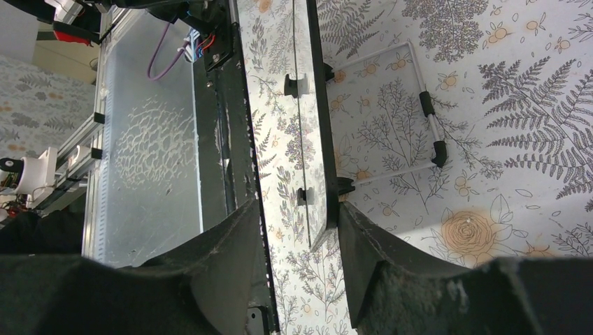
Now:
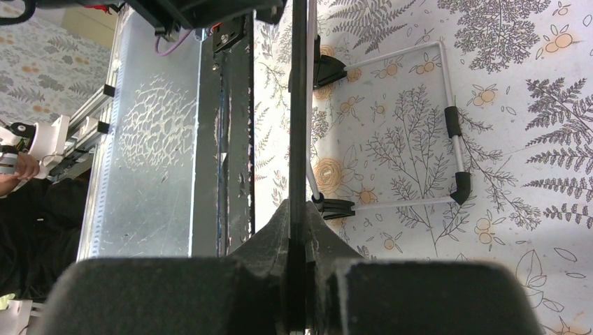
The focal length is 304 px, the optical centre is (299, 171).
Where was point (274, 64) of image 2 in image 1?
[266, 75]
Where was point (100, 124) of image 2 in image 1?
[93, 150]
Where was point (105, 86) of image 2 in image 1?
[95, 114]
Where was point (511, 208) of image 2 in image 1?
[480, 165]
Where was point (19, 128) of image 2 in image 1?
[6, 163]
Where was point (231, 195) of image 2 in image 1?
[238, 195]
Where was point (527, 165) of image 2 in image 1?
[487, 130]
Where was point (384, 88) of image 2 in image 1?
[367, 84]
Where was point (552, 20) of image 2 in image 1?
[490, 19]
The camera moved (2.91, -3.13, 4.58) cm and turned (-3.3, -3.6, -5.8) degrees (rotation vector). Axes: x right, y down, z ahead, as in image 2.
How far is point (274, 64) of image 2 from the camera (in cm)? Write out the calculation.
In image 1: (266, 75)
Lens distortion: small
With the camera's turn undone = (266, 75) rotated by (3.3, 3.6, 5.8) degrees = (296, 54)
Parallax in x = 296 - 274 = 22 px
Pixels from centre = 296 - 299 = -3 px
Depth = (focal length * move right - pixels from centre * move ahead) / parallax = (304 * 2.91 - (-3) * 4.58) / 22 = (884.64 - (-13.74)) / 22 = 898.38 / 22 = 40.8 cm
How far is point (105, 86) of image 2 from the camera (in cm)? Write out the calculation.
In image 1: (95, 114)
Lens distortion: small
With the camera's turn undone = (95, 114) rotated by (3.3, 3.6, 5.8) degrees = (126, 79)
Parallax in x = 126 - 105 = 21 px
Pixels from centre = 126 - 299 = -173 px
Depth = (focal length * move right - pixels from centre * move ahead) / parallax = (304 * 2.91 - (-173) * 4.58) / 21 = (884.64 - (-792.34)) / 21 = 1676.98 / 21 = 79.9 cm
